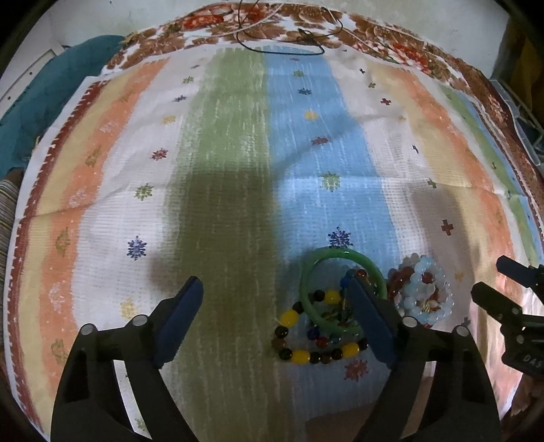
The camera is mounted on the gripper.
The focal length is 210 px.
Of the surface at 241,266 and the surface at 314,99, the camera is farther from the surface at 314,99.
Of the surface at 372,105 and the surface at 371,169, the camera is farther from the surface at 372,105.
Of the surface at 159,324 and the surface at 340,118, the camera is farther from the surface at 340,118.
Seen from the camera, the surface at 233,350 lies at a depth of 135 mm.
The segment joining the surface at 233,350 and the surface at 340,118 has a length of 288 mm.
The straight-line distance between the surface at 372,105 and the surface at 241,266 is 300 mm.
